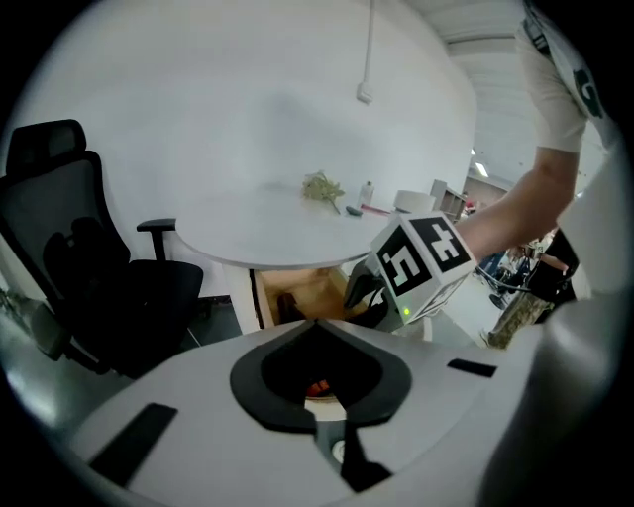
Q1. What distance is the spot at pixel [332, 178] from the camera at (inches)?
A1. 27.2 in

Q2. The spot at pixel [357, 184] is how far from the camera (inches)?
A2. 29.5 in

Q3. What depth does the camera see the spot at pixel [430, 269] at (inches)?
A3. 4.2 in

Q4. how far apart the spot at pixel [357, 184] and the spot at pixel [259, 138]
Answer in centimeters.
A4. 52.6 cm

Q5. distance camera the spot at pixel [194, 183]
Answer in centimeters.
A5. 47.3 cm

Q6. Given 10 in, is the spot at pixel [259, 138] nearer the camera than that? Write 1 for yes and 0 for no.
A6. 0

